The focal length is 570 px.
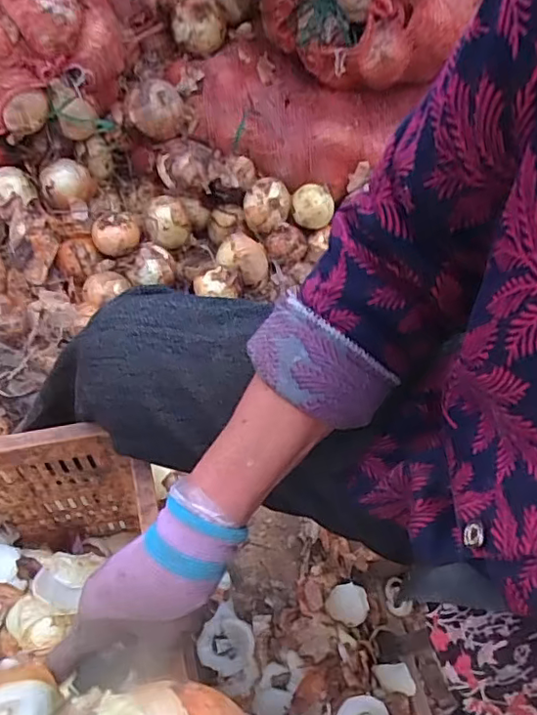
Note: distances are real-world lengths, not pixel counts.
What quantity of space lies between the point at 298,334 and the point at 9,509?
0.40m

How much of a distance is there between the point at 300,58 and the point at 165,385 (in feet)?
2.24

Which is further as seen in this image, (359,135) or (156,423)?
(359,135)

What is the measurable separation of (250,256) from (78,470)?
0.49 metres

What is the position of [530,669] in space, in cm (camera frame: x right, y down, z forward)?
(13.6, 16.2, 28.2)

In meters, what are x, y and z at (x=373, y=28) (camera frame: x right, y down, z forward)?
(0.138, -0.435, 0.887)

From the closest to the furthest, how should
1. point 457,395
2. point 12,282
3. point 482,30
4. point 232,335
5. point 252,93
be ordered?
point 482,30 < point 457,395 < point 232,335 < point 12,282 < point 252,93

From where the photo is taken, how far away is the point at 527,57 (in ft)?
0.78

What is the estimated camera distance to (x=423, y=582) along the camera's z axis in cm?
33.5

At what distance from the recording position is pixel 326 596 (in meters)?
0.69

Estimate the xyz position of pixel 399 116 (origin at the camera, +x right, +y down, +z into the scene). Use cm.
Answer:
(19.1, -34.7, 95.2)

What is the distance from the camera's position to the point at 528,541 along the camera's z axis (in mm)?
243

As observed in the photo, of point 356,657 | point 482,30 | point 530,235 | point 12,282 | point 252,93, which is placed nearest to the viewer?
point 530,235

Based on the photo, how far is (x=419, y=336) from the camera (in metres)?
0.35

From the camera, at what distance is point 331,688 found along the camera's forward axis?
591 mm

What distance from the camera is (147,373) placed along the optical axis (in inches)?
16.08

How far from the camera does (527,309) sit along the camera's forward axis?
0.23m

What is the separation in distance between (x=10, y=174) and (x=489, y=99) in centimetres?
73.8

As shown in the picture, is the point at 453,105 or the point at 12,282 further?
the point at 12,282

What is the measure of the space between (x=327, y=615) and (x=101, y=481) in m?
0.32

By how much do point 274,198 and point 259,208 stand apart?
0.03m

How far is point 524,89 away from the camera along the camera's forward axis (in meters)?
0.24

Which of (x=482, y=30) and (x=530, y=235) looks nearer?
(x=530, y=235)
